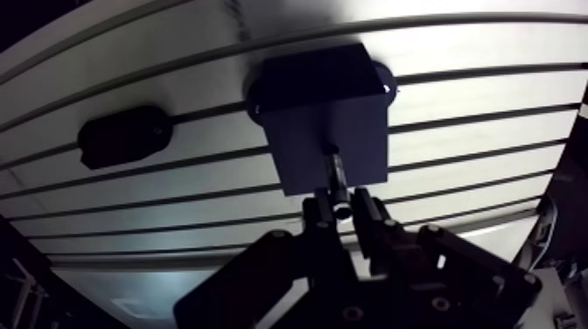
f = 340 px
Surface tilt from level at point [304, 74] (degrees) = 89
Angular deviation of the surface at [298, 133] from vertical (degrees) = 89
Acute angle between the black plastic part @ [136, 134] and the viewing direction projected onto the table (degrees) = 81
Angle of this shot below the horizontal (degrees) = 46
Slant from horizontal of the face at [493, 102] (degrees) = 0
